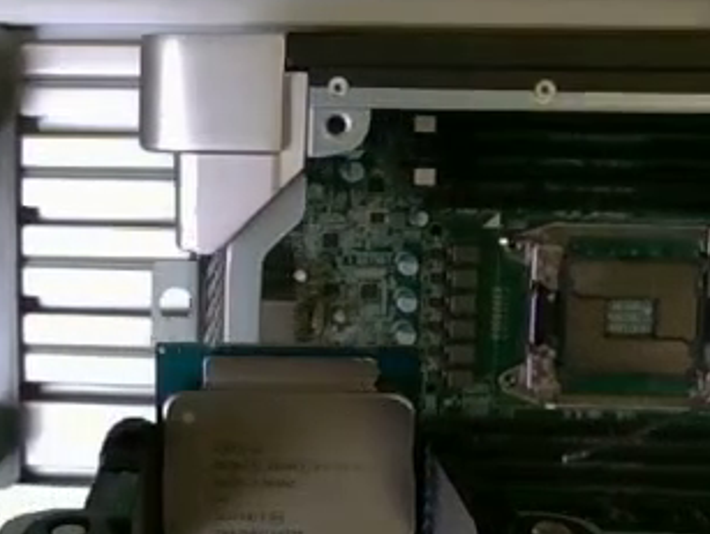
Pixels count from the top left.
[request] What's the camera depth reading for the flat square silver-topped cpu located at <290, 477>, in cm?
[reply] ~14.8 cm
[request] Camera-to-point at <493, 121> range, in cm?
[reply] ~37.7 cm
[request] Is the distance from the camera to the point at <237, 160> greater than the distance to the point at <526, 287>? Write 1 for yes and 0 for no.
[reply] 0
[request] Is the point at <544, 287> less than 89 cm out from the lens? Write 1 for yes and 0 for no.
[reply] 1
[request] how far away is the flat square silver-topped cpu located at <290, 477> from the point at <424, 98>
Use cm.
[reply] ~11.1 cm
[request] Give me the direct distance from the point at <493, 121> to the point at <496, 292>. Use cm.
[reply] ~7.0 cm
